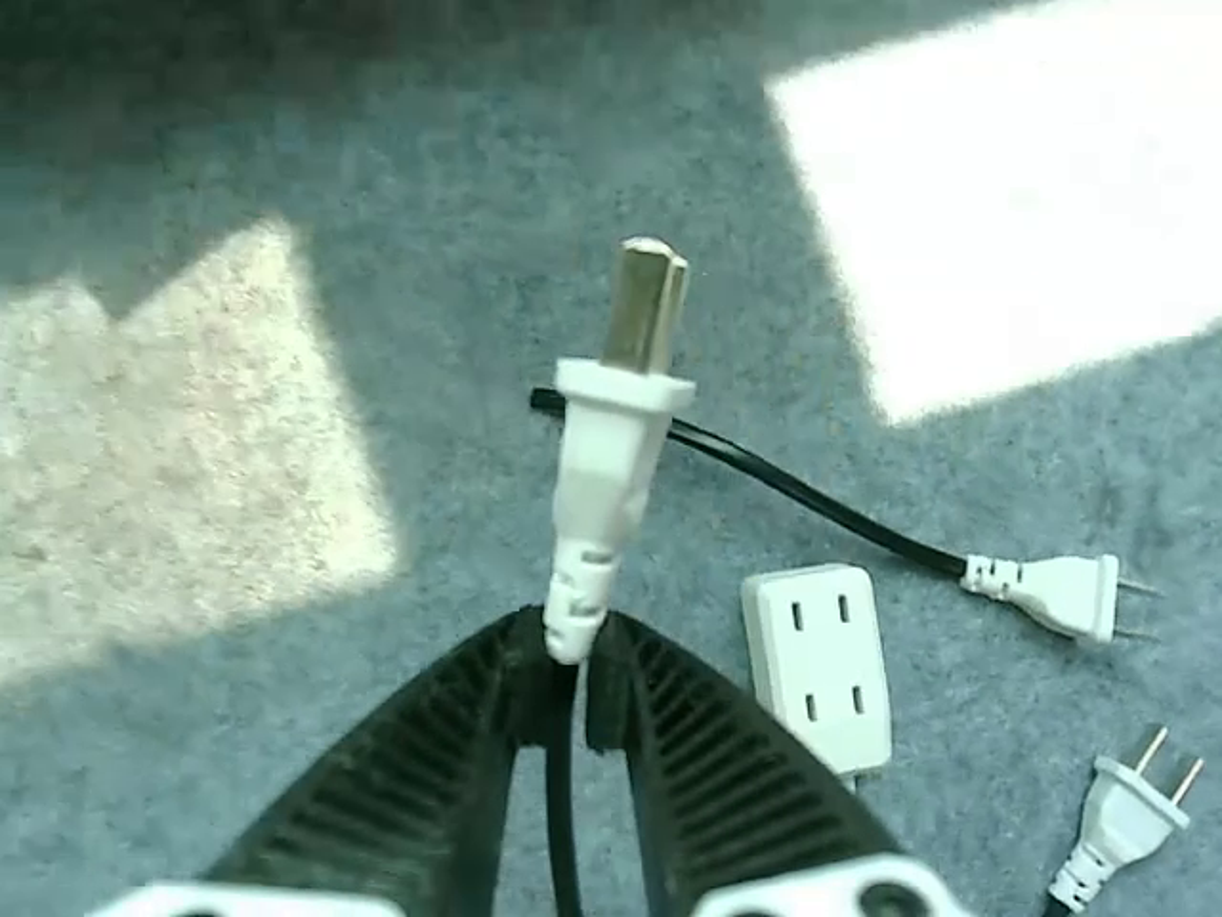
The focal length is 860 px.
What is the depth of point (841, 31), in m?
0.25
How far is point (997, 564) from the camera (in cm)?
23.3
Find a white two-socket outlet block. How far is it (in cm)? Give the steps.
Position in the image: (812, 619)
Edge pixels: (755, 682), (883, 663)
Apparent size = sqrt((883 - 755)^2 + (682 - 663)^2) = 129 px
Real size ≈ 3.2 cm
Depth = focal length * real size / apparent size = 860 * 3.2 / 129 = 21.3 cm
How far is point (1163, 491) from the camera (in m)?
0.25
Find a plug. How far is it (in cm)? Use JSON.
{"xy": [1131, 816], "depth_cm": 23.0}
